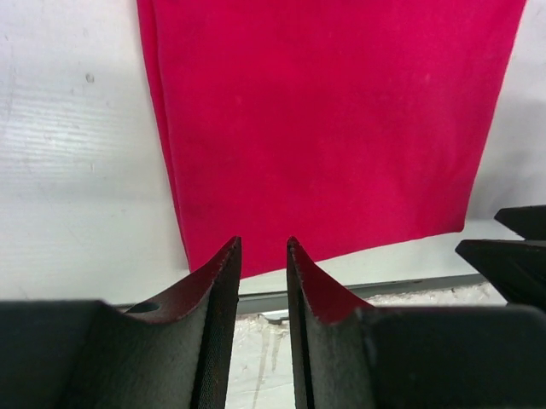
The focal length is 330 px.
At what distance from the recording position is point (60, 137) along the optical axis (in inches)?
6.95

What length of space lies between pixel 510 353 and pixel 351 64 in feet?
0.667

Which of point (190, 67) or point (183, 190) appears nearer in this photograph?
point (190, 67)

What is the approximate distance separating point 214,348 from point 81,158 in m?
0.149

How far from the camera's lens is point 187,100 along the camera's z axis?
0.606 ft

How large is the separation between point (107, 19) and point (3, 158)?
0.091 meters

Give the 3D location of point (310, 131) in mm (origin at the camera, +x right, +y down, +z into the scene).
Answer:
(21, -49, 214)

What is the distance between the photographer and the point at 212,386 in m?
0.088

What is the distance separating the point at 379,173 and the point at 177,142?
14.2 centimetres

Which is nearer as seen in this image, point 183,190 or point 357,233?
point 183,190

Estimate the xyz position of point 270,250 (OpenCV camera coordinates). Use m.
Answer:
(-0.006, 0.031, 0.240)

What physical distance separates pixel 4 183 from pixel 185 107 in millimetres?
105

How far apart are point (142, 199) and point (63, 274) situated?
0.070m

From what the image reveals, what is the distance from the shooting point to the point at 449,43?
8.65 inches

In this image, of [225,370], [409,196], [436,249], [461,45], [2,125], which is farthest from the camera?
[436,249]

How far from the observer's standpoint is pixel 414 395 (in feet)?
0.095

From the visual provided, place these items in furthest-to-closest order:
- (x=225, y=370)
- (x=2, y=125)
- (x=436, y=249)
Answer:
(x=436, y=249), (x=2, y=125), (x=225, y=370)

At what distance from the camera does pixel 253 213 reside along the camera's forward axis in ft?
0.733

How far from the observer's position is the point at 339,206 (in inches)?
9.51

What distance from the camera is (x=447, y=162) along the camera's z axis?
0.852 feet

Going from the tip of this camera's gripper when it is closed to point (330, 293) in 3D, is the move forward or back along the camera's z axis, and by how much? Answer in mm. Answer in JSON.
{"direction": "back", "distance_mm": 57}

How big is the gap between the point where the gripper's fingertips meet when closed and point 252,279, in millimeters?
113

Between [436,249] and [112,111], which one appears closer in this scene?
[112,111]

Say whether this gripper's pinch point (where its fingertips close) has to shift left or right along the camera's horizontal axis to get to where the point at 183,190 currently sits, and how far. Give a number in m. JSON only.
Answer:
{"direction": "left", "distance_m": 0.050}

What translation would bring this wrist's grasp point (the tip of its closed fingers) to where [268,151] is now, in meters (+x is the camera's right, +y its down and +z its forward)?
(0.002, -0.060, 0.062)

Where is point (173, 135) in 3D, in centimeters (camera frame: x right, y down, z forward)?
(-6.0, -4.1, 19.0)

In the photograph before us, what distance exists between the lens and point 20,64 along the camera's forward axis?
159mm
